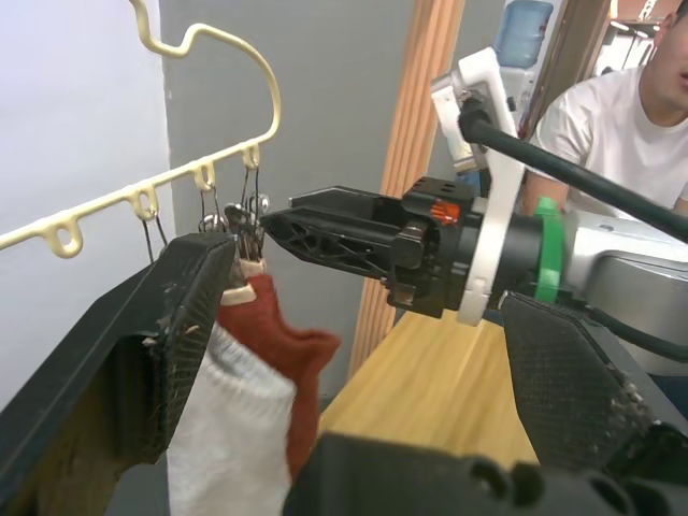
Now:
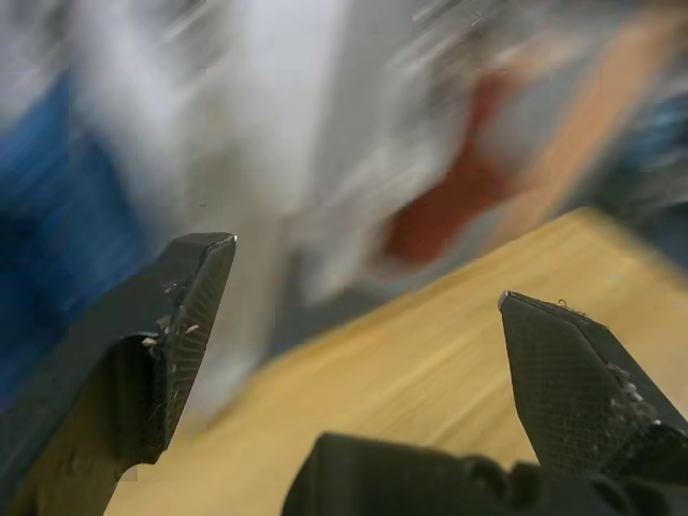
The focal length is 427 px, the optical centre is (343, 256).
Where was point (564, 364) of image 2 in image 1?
on the gripper
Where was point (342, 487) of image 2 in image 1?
on the gripper
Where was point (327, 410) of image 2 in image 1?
out of view
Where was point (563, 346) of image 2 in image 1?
on the gripper
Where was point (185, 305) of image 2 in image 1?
on the gripper
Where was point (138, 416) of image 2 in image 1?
on the gripper
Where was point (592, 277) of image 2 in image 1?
[475, 393]
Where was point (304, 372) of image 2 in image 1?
out of view
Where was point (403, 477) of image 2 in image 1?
on the gripper
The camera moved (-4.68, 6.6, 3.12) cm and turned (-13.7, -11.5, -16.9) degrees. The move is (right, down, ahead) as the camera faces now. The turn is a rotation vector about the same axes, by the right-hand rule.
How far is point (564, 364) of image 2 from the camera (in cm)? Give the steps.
Same point in image 1: it moves with the camera, so can't triangulate
Depth by eye ≈ 7.9 cm
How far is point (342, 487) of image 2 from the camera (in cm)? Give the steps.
Same point in image 1: it moves with the camera, so can't triangulate
Depth by eye ≈ 4.8 cm
